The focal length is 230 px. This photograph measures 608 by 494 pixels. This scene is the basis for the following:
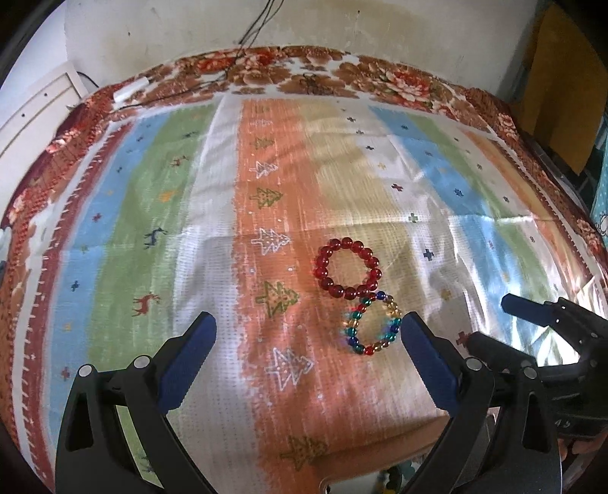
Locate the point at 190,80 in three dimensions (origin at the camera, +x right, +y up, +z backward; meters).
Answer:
(-0.366, 0.530, -0.514)

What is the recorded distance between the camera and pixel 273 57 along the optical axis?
1.937 ft

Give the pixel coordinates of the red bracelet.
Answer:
[347, 268]

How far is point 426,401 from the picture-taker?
17.0 cm

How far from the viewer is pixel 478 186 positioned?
0.378 meters

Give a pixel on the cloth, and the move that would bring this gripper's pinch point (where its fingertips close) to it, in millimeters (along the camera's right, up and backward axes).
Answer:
(227, 189), offset (-108, 117, -163)

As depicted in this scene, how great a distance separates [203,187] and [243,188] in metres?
0.059

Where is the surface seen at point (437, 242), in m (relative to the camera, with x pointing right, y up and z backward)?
(0.172, 0.012, -0.277)

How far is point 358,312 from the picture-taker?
21.9 cm

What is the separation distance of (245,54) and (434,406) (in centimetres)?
99.7

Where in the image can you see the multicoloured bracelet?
[371,325]

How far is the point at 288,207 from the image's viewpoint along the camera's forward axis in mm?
286

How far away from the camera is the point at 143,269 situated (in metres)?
0.212

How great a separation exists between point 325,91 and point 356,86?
0.402ft

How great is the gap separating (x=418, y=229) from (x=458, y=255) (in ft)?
0.222

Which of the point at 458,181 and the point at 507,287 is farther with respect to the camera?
the point at 458,181

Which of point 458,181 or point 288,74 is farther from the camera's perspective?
point 288,74

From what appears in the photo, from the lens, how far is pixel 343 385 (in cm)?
17.8

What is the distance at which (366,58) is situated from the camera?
621 millimetres

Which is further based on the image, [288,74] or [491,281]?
[288,74]
